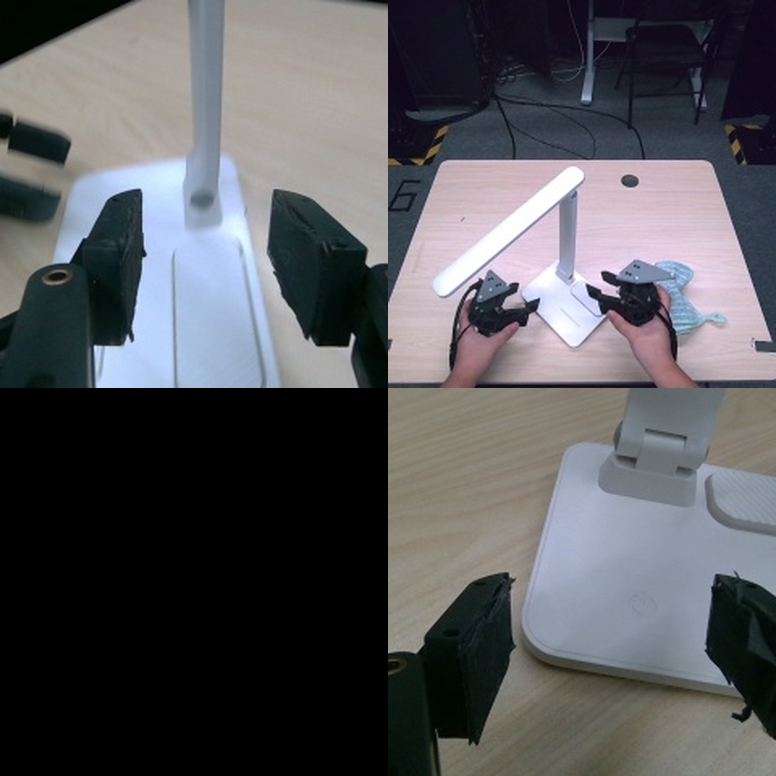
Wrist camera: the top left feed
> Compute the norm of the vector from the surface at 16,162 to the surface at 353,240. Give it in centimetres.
It's about 30.0 cm.
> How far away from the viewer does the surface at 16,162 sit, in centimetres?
Maybe 30.3 cm.
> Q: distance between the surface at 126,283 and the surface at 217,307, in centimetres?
Just about 11.9 cm.
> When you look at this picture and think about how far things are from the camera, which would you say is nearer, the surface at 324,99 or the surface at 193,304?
Going with the surface at 193,304.
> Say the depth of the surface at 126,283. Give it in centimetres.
7.4 cm, roughly.
